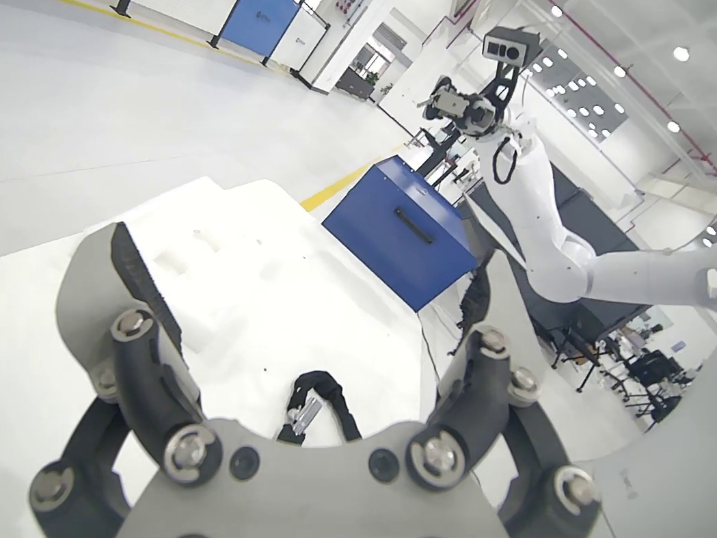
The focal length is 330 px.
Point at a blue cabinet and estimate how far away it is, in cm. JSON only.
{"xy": [405, 237], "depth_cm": 93.8}
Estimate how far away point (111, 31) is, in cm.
249.3
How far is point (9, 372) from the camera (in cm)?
26.0
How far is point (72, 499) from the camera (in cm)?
6.0
